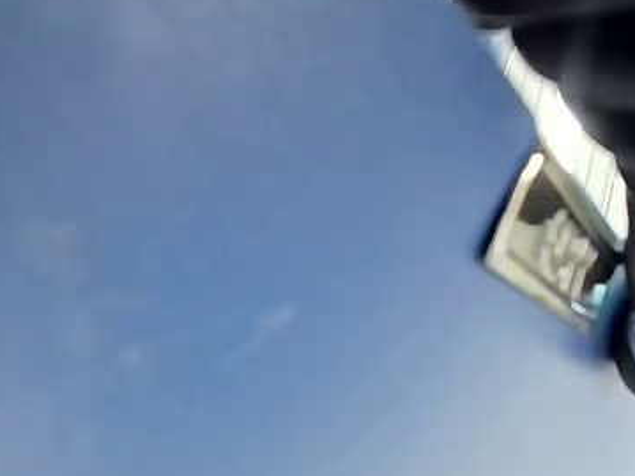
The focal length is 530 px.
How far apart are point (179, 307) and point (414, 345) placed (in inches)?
2.16

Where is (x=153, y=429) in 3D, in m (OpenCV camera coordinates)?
(-0.026, 0.031, 0.088)

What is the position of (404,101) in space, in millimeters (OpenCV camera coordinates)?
(16, -25, 98)

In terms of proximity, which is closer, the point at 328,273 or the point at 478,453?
the point at 328,273

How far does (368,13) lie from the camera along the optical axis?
87 mm

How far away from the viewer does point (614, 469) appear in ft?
0.61

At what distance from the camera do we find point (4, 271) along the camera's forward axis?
72 mm

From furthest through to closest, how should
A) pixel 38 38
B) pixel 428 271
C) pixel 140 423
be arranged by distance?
pixel 428 271
pixel 140 423
pixel 38 38

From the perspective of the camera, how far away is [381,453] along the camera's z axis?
0.12 metres

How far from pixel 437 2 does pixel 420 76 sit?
0.01m

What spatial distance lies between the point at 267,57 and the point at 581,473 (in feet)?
0.56

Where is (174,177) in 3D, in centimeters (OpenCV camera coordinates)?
(-2.1, -0.9, 8.0)

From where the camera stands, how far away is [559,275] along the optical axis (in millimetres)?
138

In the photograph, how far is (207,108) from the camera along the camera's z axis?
0.08 metres

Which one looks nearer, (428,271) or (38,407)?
(38,407)

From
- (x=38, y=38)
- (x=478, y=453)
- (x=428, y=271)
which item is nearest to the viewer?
(x=38, y=38)

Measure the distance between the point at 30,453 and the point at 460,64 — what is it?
0.314 feet

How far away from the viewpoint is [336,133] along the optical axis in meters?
0.09

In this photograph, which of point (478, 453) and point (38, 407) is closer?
point (38, 407)

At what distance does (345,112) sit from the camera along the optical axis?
0.302 ft

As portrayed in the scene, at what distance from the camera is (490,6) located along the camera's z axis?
87 millimetres

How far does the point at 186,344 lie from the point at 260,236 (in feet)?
0.07

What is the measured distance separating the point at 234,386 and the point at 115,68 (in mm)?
55
